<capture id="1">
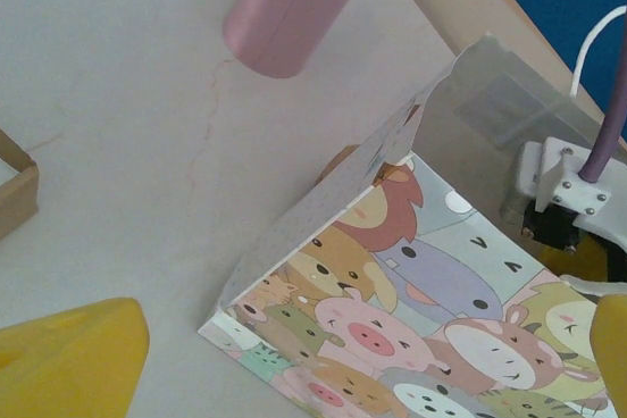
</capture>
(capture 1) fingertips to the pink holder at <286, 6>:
0.395m
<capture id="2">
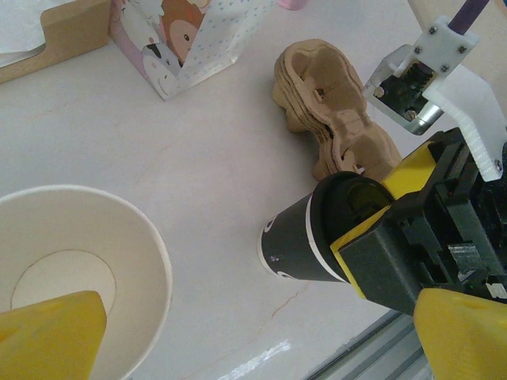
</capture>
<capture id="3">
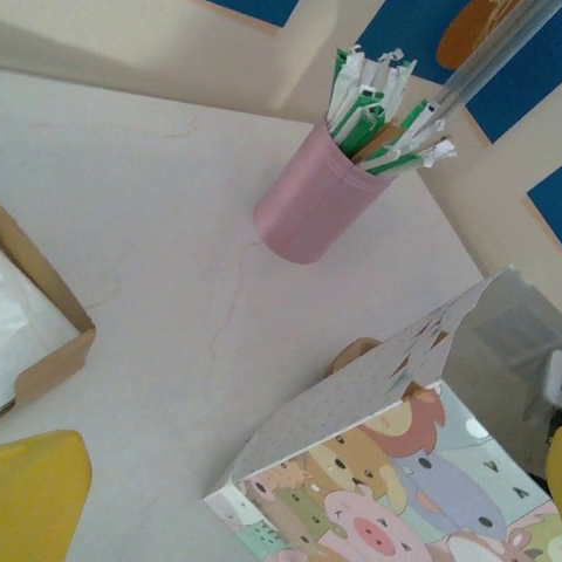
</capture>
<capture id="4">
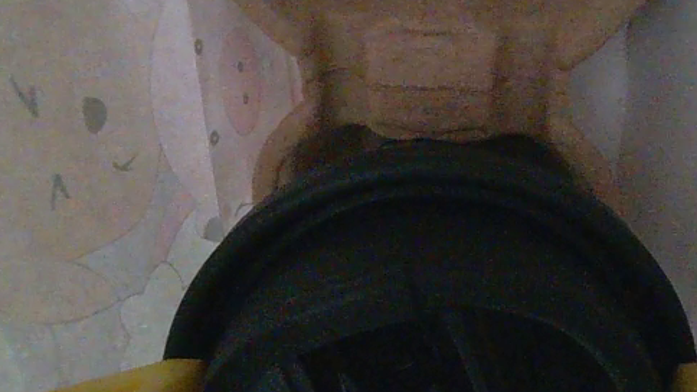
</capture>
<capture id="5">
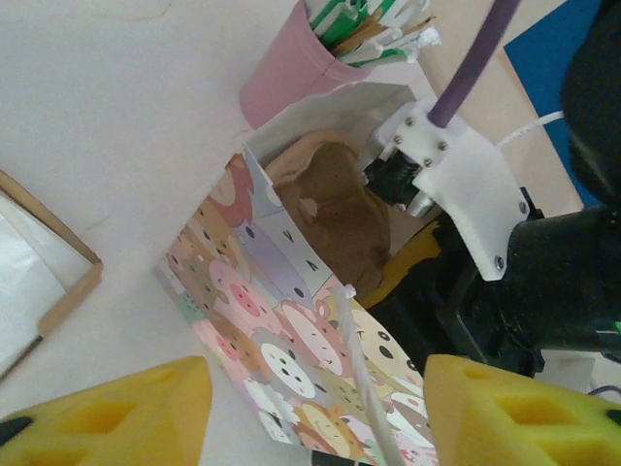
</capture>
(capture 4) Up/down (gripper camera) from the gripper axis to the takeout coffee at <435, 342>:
up
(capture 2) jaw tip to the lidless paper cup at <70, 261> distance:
0.180m
